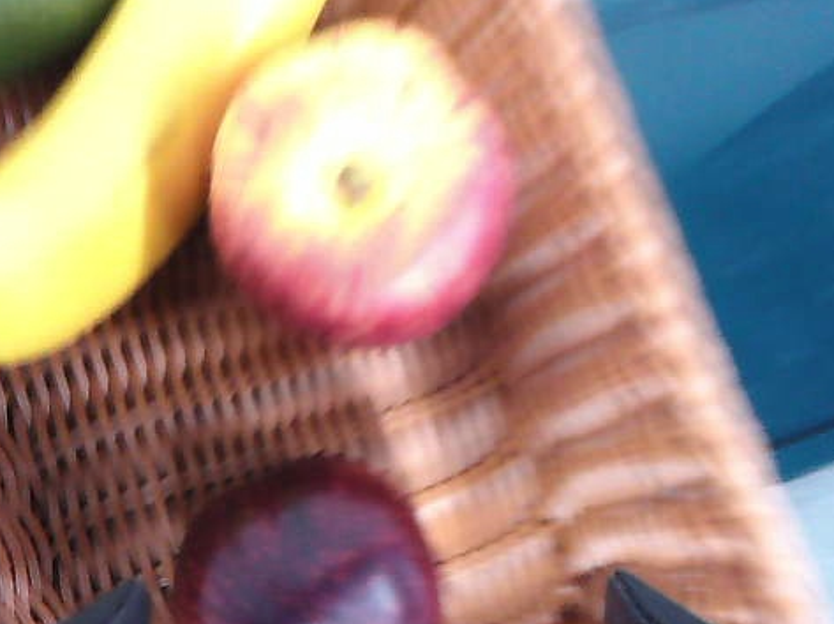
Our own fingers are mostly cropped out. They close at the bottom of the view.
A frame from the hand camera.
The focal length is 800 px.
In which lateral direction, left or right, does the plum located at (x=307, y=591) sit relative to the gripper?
left
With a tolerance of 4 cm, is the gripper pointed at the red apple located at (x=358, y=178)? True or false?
false
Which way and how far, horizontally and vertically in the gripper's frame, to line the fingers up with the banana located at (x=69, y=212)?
left: 6.6 cm / up: 5.0 cm
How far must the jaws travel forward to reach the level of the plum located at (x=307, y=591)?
2.7 cm
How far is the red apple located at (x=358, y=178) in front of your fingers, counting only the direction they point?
6.4 cm
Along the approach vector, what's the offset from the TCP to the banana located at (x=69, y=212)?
6.7 cm
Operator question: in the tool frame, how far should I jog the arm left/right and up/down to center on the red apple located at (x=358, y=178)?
left: 0.5 cm / up: 5.7 cm
